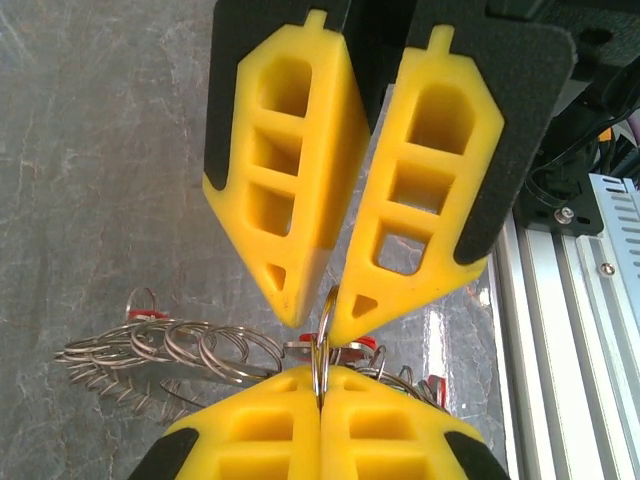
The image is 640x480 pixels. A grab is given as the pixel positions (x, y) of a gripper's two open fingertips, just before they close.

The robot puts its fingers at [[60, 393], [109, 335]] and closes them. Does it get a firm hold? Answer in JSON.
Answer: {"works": true}

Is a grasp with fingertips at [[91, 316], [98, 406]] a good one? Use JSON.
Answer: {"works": true}

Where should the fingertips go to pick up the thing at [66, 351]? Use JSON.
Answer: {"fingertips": [[71, 422], [87, 311]]}

